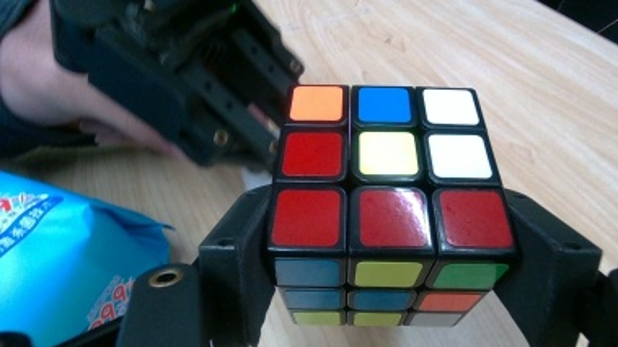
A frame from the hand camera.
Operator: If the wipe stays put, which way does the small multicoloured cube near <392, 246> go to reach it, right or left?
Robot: Left.
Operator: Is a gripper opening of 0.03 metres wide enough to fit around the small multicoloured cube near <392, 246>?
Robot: No.
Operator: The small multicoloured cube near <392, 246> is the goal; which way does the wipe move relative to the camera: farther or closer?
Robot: Closer.
